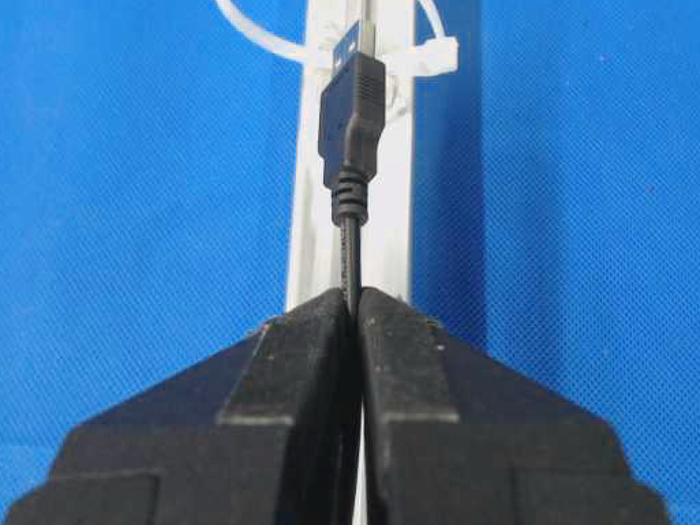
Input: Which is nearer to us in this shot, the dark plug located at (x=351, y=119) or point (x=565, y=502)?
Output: In the comparison between the dark plug located at (x=351, y=119) and point (x=565, y=502), the closer to the camera is point (x=565, y=502).
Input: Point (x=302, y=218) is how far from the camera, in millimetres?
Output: From the viewpoint of this photo, point (x=302, y=218) is 215 mm away.
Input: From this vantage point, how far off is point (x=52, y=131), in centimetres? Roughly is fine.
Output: Seen from the camera, point (x=52, y=131) lies at a depth of 25 cm.
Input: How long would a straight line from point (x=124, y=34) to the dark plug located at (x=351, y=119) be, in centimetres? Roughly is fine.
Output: The estimated distance from the dark plug located at (x=351, y=119) to point (x=124, y=34) is 15 cm.
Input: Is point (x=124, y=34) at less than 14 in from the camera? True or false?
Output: true
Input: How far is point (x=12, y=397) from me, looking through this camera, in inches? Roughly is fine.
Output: Point (x=12, y=397) lies at roughly 9 in from the camera.
